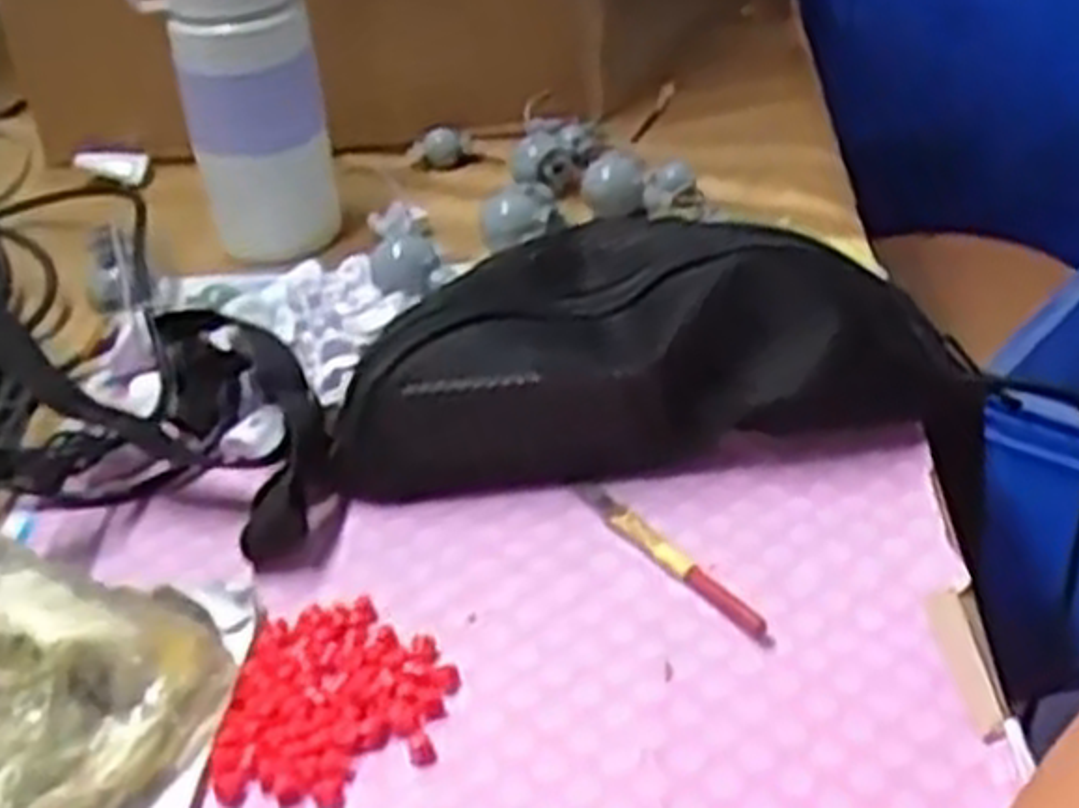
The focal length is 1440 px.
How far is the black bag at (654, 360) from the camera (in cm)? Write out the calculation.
Opposite edges: (337, 413), (980, 397)
Actual size: about 29.5 cm
Size in the image = sqrt((980 - 337)^2 + (413 - 397)^2) = 643 px
Distance = focal length * actual size / size in the image = 1440 * 29.5 / 643 = 66.1 cm
